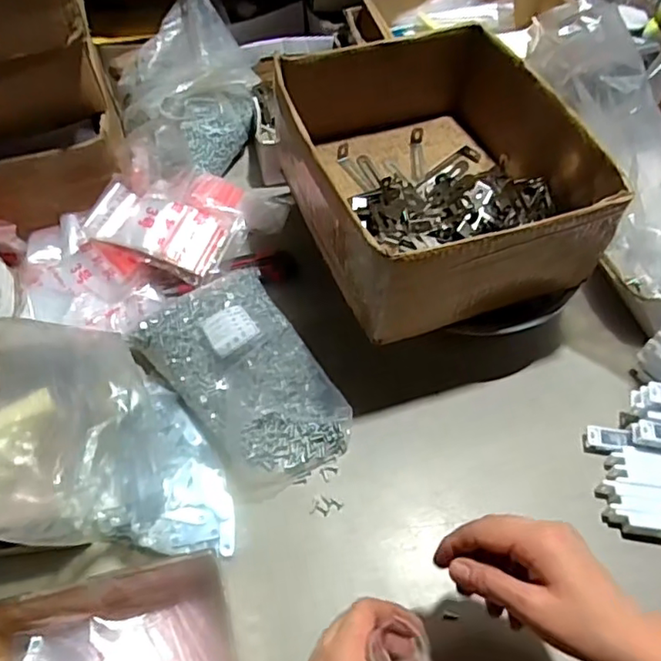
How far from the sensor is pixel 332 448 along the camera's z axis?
0.583 meters

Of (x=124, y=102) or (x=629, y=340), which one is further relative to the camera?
(x=124, y=102)

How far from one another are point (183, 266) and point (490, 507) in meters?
0.406

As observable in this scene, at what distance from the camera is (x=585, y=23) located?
0.512 m

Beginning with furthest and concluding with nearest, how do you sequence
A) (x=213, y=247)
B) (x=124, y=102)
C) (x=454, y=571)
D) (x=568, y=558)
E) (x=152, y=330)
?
(x=124, y=102)
(x=213, y=247)
(x=152, y=330)
(x=454, y=571)
(x=568, y=558)

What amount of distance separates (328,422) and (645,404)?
0.985ft

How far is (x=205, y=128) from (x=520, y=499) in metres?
0.577

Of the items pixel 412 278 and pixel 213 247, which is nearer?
pixel 412 278

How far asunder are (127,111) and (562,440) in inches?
25.92

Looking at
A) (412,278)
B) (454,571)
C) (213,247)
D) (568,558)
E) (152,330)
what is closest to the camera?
(568,558)

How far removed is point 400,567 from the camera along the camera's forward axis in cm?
52.0

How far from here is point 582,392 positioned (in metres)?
0.624

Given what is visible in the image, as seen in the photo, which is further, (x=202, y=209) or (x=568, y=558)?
(x=202, y=209)

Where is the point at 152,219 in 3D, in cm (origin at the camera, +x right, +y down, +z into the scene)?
(-20.1, -12.6, 68.0)

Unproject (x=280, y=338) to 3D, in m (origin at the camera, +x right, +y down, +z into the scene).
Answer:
(-0.050, 0.008, 0.597)

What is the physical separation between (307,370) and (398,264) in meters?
0.170

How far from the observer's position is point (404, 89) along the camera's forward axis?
2.270 feet

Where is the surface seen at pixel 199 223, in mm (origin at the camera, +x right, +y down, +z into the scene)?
(-149, -123, 687)

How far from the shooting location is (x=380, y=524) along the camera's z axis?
54.2 cm

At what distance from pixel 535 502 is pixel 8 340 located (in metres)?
0.468

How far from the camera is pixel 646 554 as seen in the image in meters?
0.528

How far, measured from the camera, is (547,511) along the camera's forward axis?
55.8cm

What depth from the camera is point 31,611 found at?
0.443 meters
